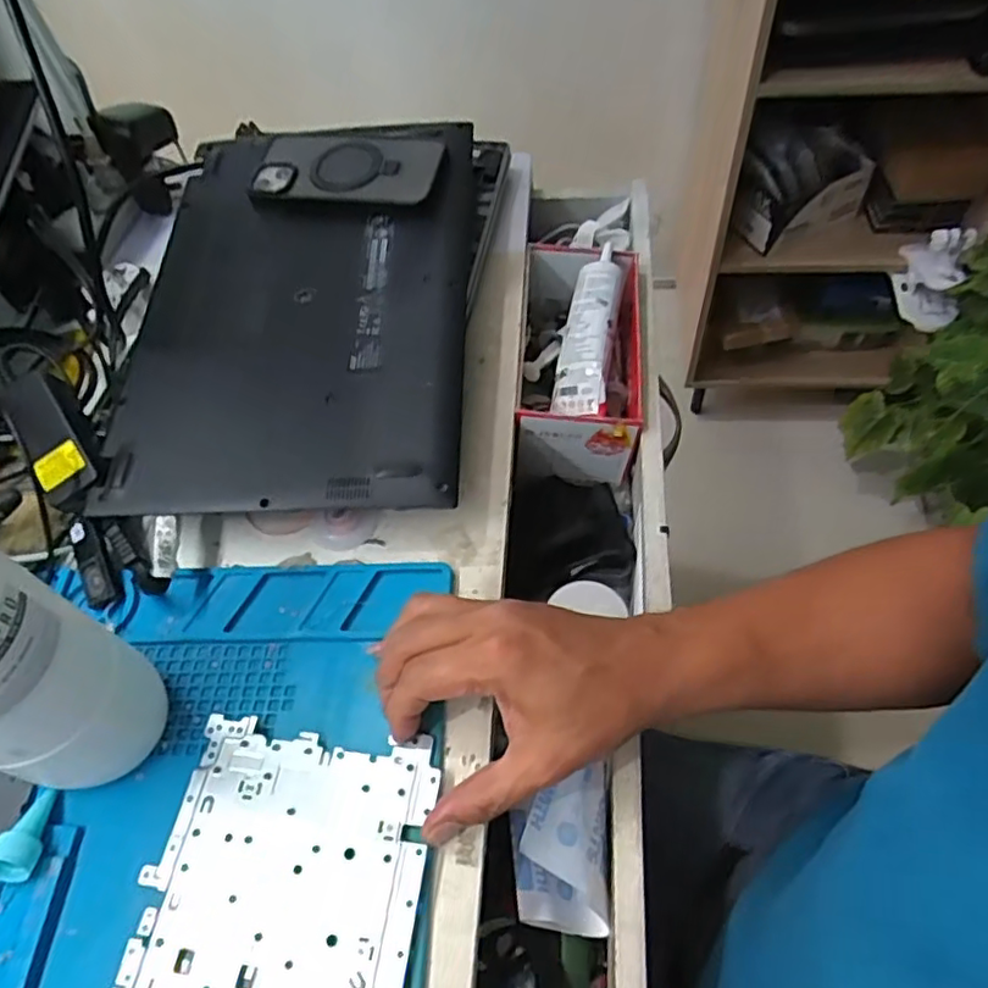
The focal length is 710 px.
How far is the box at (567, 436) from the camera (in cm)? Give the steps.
Opposite edges: (586, 254), (573, 482)
Real size: about 18.5 cm
Apparent size = sqrt((586 - 573)^2 + (482 - 254)^2) = 228 px
Distance = focal length * real size / apparent size = 710 * 18.5 / 228 = 57.6 cm
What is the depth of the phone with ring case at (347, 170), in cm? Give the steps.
Opposite edges: (258, 167), (437, 173)
Real size: about 13.9 cm
Apparent size = sqrt((437 - 258)^2 + (173 - 167)^2) = 179 px
Distance = focal length * real size / apparent size = 710 * 13.9 / 179 = 55.1 cm
